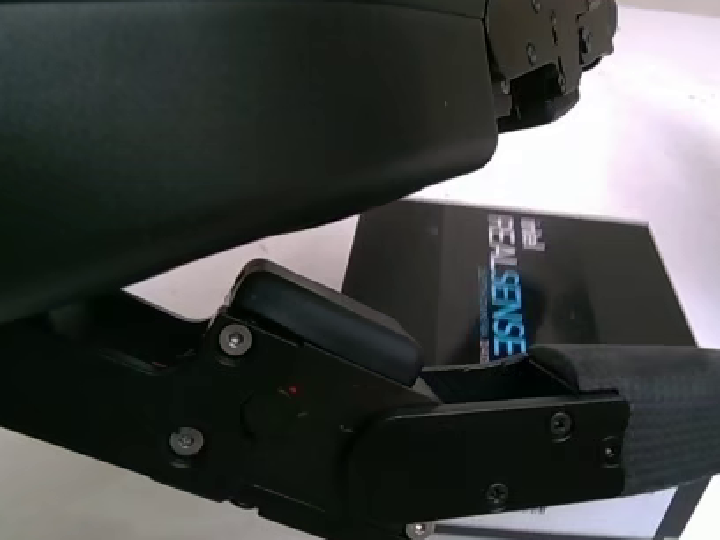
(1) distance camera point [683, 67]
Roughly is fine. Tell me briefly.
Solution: From the viewpoint of this photo, point [683, 67] is 0.53m away.
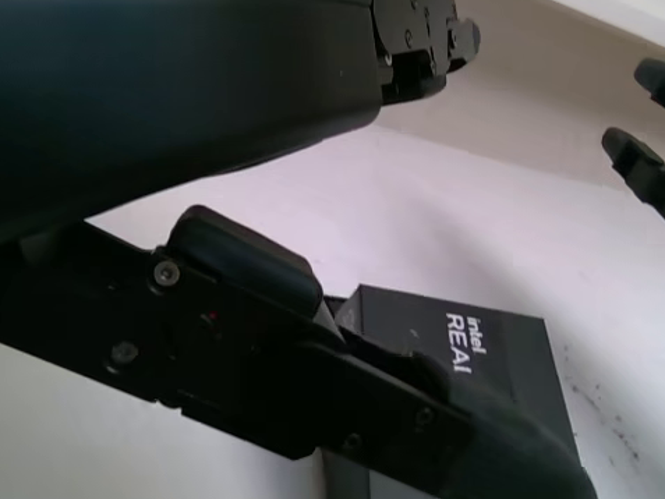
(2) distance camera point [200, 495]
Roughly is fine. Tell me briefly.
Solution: From the viewpoint of this photo, point [200, 495] is 0.21m away.
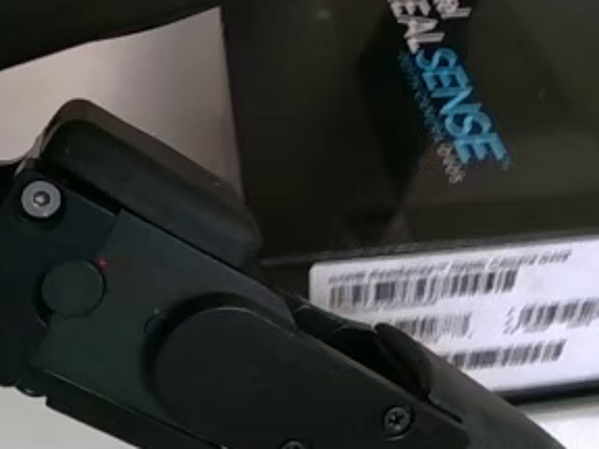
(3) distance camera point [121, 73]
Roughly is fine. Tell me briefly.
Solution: From the viewpoint of this photo, point [121, 73] is 0.23m away.
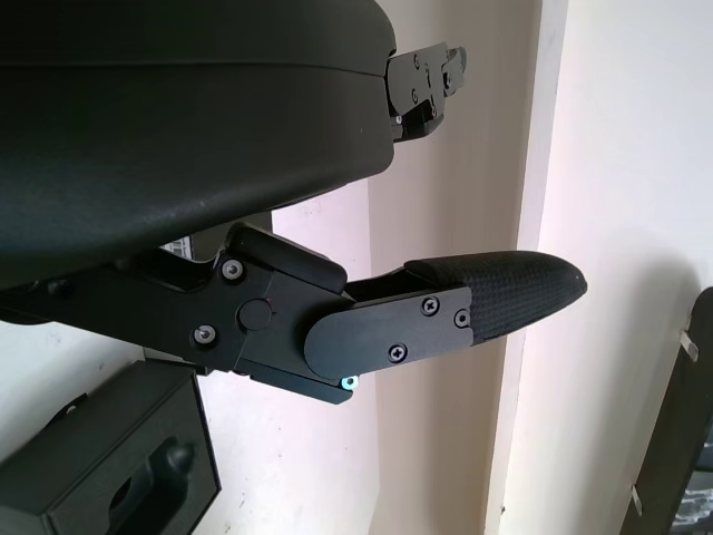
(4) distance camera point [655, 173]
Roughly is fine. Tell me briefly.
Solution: From the viewpoint of this photo, point [655, 173] is 0.19m away.
